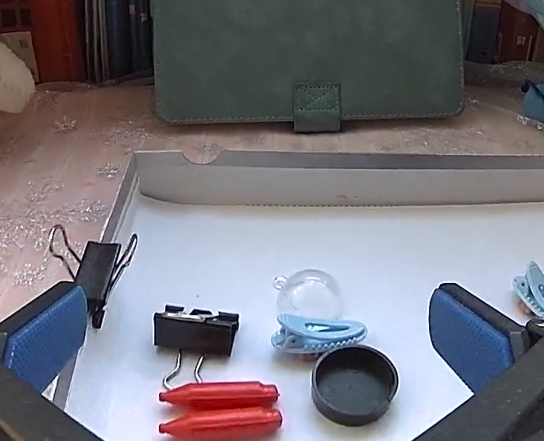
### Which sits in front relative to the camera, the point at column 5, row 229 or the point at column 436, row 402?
point at column 436, row 402

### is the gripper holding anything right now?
no, its blue-padded jaws are open with nothing held between them.

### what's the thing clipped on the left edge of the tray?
it's a black binder clip with metal wire handles.

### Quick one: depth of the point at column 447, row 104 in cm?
39.9

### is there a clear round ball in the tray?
yes, there's a small transparent ball near the middle.

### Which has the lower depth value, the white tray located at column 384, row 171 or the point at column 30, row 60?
white tray located at column 384, row 171

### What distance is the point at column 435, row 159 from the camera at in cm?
31.8

